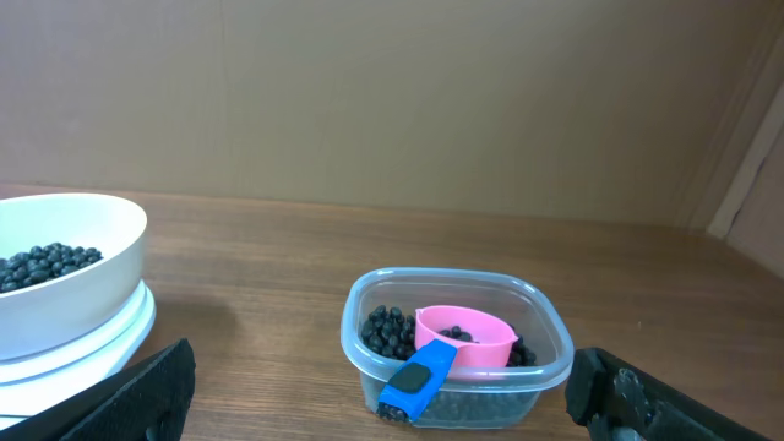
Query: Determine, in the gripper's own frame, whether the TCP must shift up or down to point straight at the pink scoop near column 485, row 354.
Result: down
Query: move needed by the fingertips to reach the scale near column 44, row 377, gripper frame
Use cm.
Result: 23.7 cm left; 14.1 cm down; 12.8 cm forward
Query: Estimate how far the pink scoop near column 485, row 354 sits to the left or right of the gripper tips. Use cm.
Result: 6.5 cm right
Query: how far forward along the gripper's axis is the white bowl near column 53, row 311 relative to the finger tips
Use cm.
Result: 13.3 cm
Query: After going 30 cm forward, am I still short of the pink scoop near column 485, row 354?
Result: no
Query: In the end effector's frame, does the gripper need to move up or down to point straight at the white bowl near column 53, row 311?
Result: down
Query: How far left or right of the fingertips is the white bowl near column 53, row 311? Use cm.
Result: 21.7 cm left
